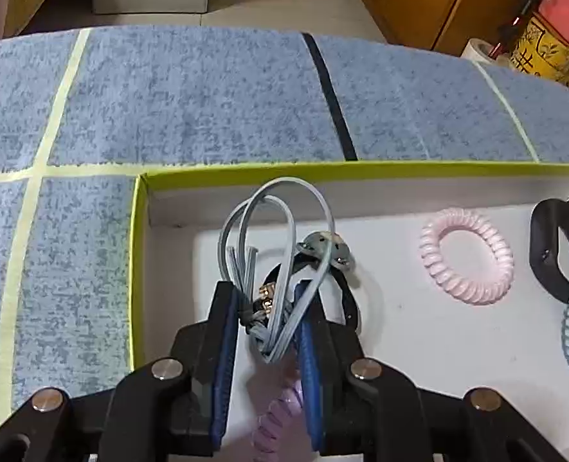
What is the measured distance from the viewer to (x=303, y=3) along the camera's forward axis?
129.5 centimetres

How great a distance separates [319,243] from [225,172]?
0.148 ft

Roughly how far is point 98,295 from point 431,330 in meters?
0.136

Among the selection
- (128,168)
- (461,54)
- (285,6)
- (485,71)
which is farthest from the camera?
(285,6)

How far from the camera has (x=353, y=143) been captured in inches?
8.17

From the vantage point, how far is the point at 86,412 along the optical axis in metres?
0.070

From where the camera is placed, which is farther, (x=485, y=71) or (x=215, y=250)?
(x=485, y=71)

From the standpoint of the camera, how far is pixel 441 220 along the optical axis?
182 mm

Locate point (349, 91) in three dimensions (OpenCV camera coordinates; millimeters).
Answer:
(41, -85, 230)

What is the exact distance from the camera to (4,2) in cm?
48.0

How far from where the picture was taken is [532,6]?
0.773 metres

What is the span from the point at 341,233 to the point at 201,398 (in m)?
0.112

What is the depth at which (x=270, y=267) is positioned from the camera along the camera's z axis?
0.157 meters

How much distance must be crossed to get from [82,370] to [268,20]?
1.295m

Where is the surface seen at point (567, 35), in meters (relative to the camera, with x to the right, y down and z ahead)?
(0.736, -0.471, 0.726)

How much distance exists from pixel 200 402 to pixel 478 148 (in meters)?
0.227

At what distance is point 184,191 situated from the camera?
0.145 meters

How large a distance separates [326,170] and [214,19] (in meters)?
1.195

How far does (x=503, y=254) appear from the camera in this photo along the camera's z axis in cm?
18.3

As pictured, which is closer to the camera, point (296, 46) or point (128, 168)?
point (128, 168)

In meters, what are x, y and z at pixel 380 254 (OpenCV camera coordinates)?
(0.043, 0.011, 0.173)

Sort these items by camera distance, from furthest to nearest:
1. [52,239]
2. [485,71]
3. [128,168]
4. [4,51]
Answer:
1. [485,71]
2. [4,51]
3. [128,168]
4. [52,239]

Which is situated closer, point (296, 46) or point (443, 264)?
point (443, 264)
